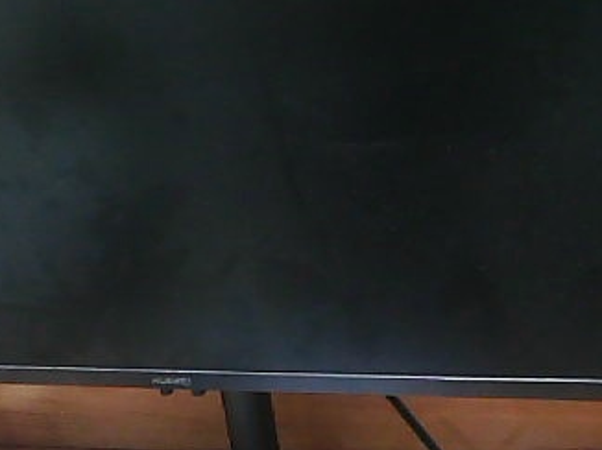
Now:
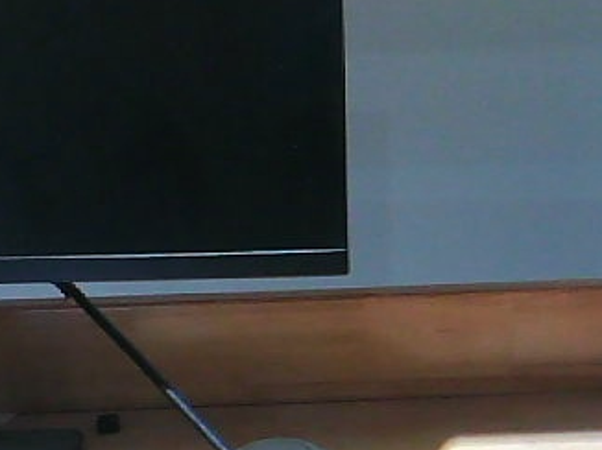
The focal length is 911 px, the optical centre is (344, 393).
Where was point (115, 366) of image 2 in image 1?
[403, 423]
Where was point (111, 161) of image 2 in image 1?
[426, 301]
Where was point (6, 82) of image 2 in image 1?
[344, 238]
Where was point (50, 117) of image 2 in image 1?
[378, 266]
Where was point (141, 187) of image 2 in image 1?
[450, 323]
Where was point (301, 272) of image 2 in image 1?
[590, 398]
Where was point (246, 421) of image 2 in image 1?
out of view
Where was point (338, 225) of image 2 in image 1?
out of view
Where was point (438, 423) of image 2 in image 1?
out of view
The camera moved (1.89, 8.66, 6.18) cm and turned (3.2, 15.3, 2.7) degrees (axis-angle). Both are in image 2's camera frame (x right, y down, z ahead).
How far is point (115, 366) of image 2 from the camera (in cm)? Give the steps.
Same point in image 1: (403, 423)
Lens distortion: small
With the camera's turn undone = (403, 423) rotated by (-3.2, -15.3, -2.7) degrees = (160, 478)
Parallax in y = 478 - 366 = 112 px
Pixels from centre = 478 - 393 = 85 px
Depth = (focal length * move down - pixels from centre * move ahead) / parallax = (911 * 8.66 - 85 * 6.18) / 112 = (7889.26 - 525.3) / 112 = 7363.96 / 112 = 65.7 cm
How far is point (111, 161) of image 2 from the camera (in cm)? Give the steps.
Same point in image 1: (426, 301)
Lens distortion: small
With the camera's turn undone = (426, 301) rotated by (-3.2, -15.3, -2.7) degrees = (178, 354)
Parallax in y = 354 - 161 = 193 px
Pixels from centre = 354 - 393 = -39 px
Depth = (focal length * move down - pixels from centre * move ahead) / parallax = (911 * 8.66 - (-39) * 6.18) / 193 = (7889.26 - (-241.02)) / 193 = 8130.28 / 193 = 42.1 cm
